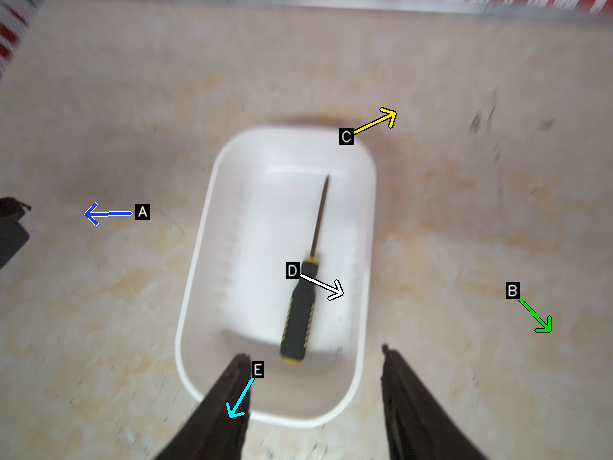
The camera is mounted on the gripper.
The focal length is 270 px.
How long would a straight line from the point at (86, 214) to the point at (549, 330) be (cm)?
56.1 cm.

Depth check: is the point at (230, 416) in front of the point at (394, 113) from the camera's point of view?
Yes.

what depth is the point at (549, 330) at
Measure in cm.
24.7 cm.

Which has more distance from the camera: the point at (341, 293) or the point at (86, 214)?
The point at (86, 214).

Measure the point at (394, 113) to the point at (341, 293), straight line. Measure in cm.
21.6 cm.

